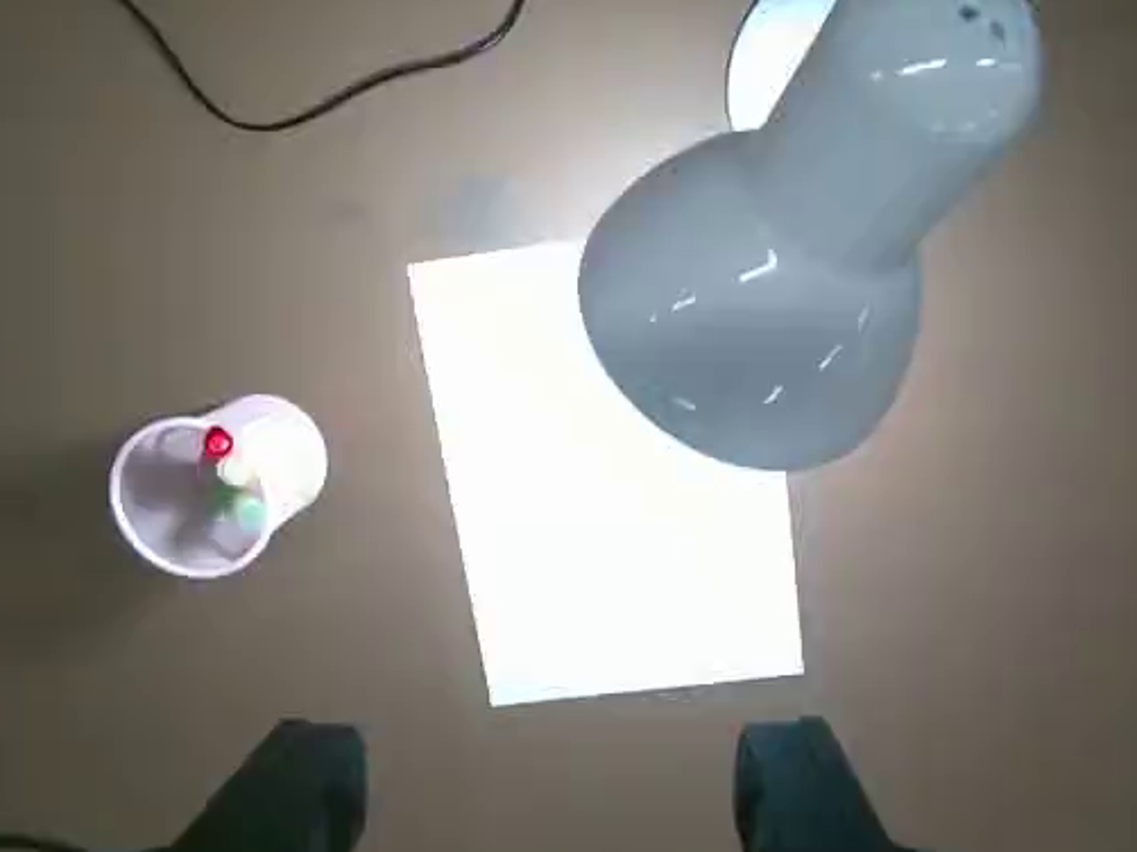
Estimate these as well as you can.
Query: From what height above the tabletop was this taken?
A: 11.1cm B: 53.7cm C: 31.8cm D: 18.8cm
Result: B
